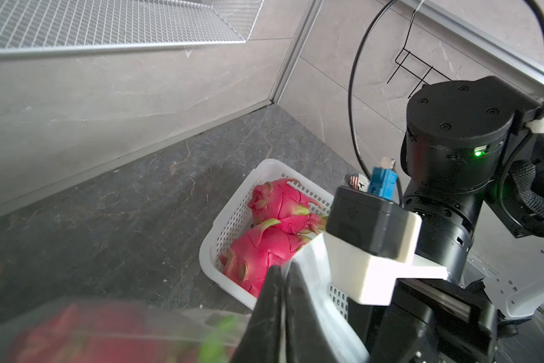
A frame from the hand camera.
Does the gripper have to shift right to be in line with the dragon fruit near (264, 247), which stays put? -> No.
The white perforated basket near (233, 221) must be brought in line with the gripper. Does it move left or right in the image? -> right
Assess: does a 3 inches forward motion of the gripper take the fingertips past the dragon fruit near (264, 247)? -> No.
